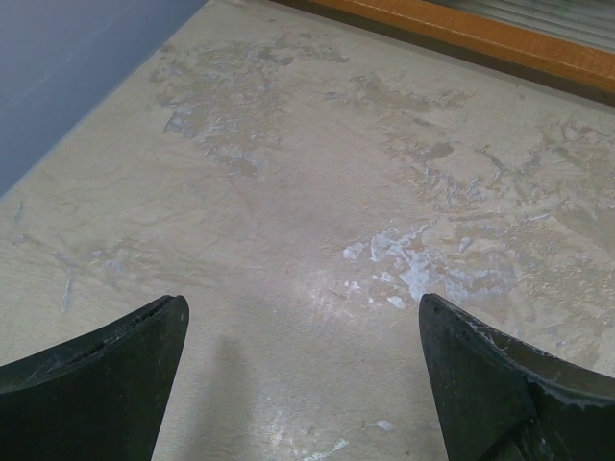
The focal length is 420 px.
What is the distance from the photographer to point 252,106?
256 millimetres

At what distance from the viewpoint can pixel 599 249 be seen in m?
0.19

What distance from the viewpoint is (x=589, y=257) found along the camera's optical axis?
0.630 feet

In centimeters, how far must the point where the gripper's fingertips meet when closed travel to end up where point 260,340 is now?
4.7

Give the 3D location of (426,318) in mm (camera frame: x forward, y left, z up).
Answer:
(137, -40, -29)

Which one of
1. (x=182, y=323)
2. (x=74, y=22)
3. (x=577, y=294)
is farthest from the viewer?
(x=74, y=22)

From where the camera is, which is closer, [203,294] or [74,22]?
[203,294]

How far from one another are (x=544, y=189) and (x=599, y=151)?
0.04 m

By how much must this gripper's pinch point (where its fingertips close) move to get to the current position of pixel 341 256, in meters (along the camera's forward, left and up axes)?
(0.054, -0.019, 0.013)

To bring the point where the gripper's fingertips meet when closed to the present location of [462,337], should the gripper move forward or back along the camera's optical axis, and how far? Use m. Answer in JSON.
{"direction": "back", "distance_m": 0.046}

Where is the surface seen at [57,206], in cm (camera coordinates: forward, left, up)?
(22.9, 13.6, 1.3)

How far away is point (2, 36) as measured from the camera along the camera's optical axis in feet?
0.76

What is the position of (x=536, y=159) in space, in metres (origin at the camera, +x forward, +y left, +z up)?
(0.222, -0.126, 0.039)

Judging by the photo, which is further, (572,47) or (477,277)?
(572,47)

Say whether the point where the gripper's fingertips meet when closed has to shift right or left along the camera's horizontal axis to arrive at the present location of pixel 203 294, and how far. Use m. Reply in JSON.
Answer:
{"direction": "left", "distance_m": 0.047}

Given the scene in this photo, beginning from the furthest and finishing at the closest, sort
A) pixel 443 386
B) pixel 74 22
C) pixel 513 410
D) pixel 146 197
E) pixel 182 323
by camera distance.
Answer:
1. pixel 74 22
2. pixel 146 197
3. pixel 182 323
4. pixel 443 386
5. pixel 513 410

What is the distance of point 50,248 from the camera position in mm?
216

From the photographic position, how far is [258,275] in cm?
20.0

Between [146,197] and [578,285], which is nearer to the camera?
[578,285]

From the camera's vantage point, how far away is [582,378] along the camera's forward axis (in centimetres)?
7.3

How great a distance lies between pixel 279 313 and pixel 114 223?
10.2 centimetres

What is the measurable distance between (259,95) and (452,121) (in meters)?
0.12

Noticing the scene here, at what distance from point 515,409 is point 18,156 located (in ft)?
0.96

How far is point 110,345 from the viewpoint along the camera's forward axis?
0.10m

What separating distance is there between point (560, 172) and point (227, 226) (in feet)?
0.59

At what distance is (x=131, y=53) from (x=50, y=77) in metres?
0.06

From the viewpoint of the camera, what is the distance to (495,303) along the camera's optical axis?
0.606 ft
